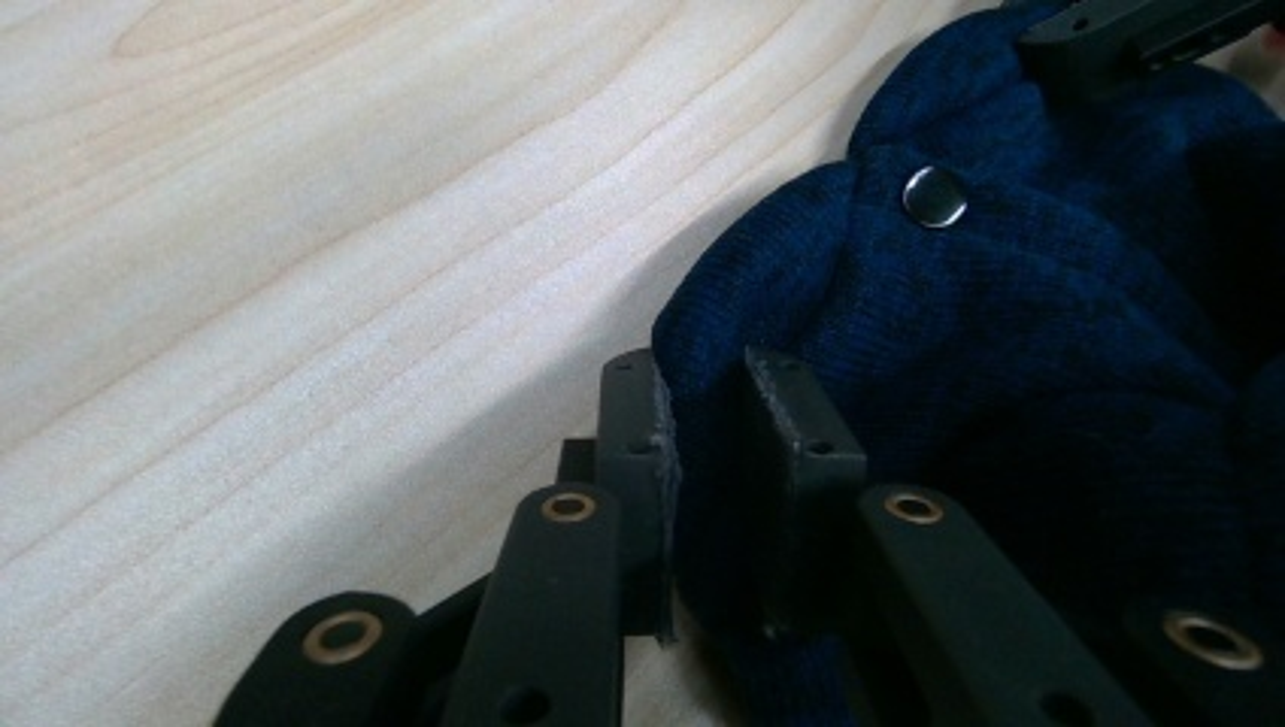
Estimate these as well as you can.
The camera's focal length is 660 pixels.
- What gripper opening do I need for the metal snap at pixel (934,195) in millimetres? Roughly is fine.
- 10 mm
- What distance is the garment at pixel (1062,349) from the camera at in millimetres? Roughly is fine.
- 95 mm
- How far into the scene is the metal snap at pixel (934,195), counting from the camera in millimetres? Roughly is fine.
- 103 mm
